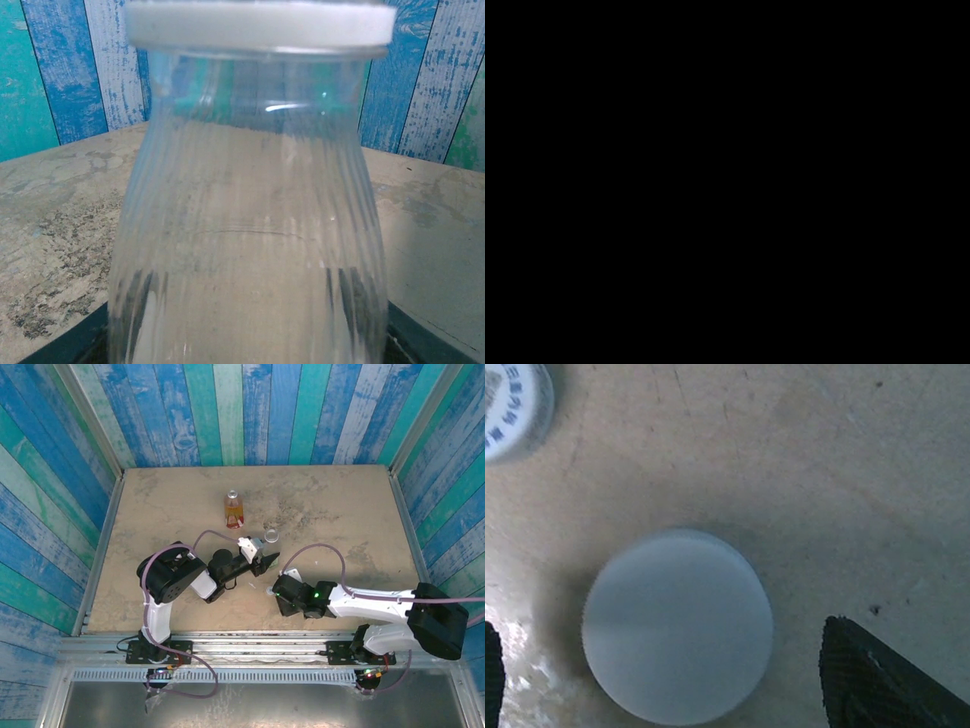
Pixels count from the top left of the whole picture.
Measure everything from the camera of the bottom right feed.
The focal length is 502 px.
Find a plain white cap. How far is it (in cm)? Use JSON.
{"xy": [678, 626], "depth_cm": 10.4}
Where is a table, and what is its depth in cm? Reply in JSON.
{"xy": [859, 367], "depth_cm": 11.1}
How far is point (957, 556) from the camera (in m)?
0.11
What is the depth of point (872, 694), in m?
0.07
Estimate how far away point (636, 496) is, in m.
0.11
